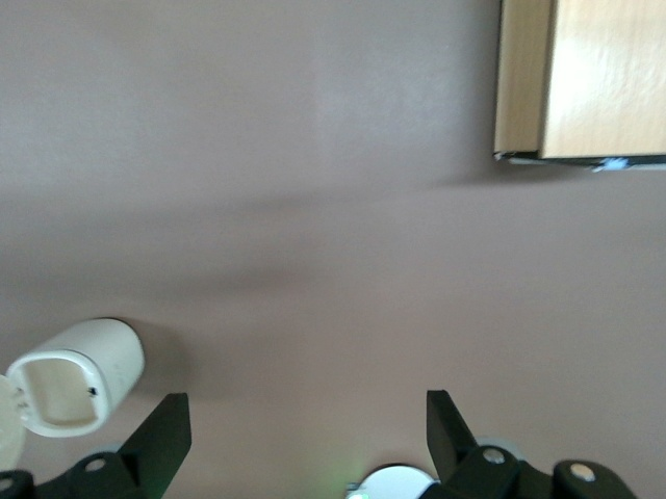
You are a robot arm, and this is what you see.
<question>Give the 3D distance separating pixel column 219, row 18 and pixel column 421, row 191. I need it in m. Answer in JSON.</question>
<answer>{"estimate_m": 0.372}</answer>
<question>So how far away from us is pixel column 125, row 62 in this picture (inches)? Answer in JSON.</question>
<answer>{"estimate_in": 22.0}</answer>
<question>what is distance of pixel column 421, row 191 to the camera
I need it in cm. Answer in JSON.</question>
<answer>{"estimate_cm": 59.7}</answer>
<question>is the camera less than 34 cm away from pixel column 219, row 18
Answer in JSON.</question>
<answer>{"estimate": false}</answer>
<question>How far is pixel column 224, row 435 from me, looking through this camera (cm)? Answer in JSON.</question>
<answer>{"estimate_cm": 71.1}</answer>
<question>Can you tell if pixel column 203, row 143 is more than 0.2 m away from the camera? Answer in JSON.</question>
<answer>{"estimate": true}</answer>
